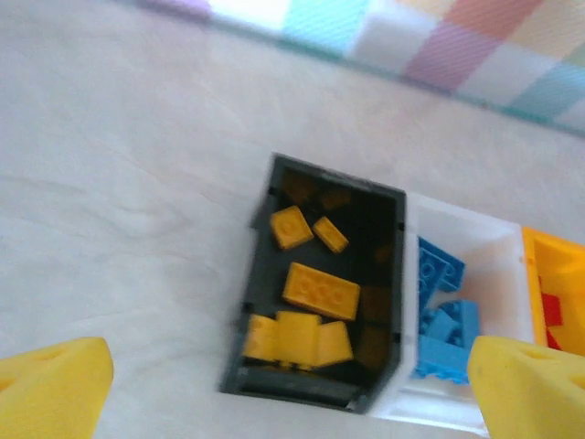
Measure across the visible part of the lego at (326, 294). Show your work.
True size ≈ 6.9 cm
Edges: (286, 280), (357, 305)
Apparent size = √((357 − 286)² + (305 − 280)²) = 75 px
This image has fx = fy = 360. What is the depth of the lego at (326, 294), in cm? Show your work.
Distance = focal length × true size / apparent size = 360 × 6.9 / 75 = 33.1 cm
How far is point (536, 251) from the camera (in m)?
0.35
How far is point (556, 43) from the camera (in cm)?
43.0
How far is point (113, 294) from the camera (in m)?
0.29
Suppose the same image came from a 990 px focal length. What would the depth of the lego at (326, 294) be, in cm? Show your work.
Distance = focal length × true size / apparent size = 990 × 6.9 / 75 = 91.1 cm
